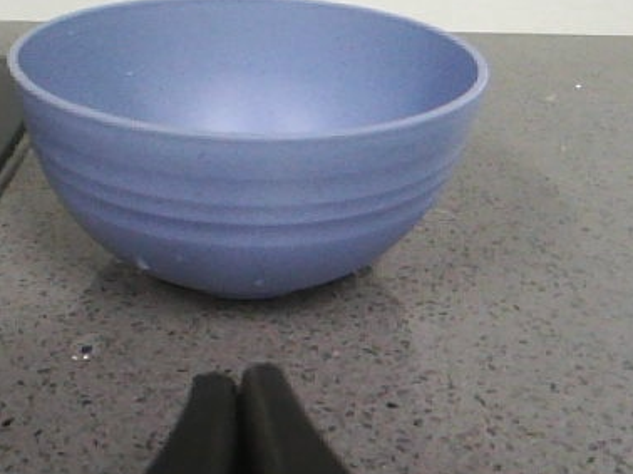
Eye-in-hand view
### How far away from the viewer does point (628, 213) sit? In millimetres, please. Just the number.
342

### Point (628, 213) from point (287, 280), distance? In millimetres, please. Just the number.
171

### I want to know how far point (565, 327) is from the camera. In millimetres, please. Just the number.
267

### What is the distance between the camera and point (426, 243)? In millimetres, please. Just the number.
306

